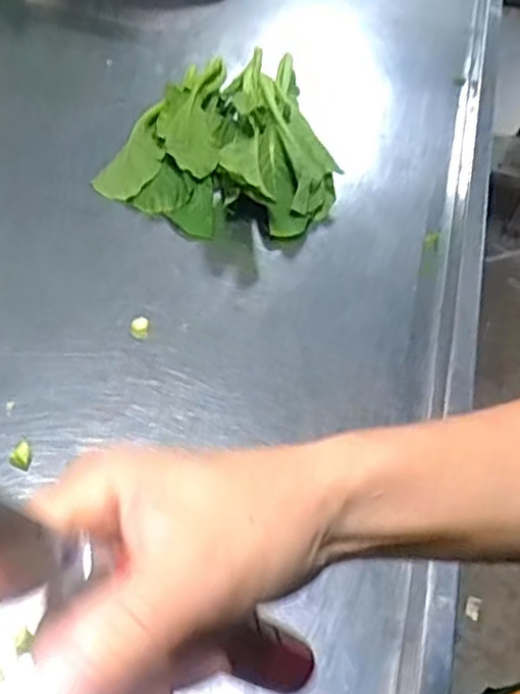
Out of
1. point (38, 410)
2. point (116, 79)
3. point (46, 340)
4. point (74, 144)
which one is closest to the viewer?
point (38, 410)

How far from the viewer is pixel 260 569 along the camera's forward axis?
19.4cm

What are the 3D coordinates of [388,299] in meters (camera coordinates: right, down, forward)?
(0.122, -0.044, 0.733)

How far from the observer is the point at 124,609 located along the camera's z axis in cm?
16.6

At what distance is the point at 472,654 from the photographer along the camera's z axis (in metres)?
0.546

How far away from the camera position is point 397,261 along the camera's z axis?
0.768m

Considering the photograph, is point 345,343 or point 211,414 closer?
point 211,414

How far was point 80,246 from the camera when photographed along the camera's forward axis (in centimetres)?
71.0

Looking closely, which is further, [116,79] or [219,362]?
[116,79]

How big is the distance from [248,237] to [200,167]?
10.7cm

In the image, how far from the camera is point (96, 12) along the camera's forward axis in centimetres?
120.1

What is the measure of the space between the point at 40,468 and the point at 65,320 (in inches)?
6.32

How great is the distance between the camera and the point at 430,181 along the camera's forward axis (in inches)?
35.12

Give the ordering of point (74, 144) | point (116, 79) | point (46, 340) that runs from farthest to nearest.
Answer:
1. point (116, 79)
2. point (74, 144)
3. point (46, 340)

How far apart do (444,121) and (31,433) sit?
27.14 inches

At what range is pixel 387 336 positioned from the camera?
2.280 ft

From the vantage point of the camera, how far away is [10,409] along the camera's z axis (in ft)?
1.848

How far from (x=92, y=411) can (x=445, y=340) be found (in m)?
0.320

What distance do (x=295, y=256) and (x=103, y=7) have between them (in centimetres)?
69.1

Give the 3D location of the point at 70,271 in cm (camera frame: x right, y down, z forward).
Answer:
(-18.0, -7.1, 68.6)

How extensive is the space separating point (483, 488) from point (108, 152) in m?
0.662

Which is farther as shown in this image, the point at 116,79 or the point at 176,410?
the point at 116,79

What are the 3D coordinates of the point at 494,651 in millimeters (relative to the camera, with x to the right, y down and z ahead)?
(170, 224, 543)
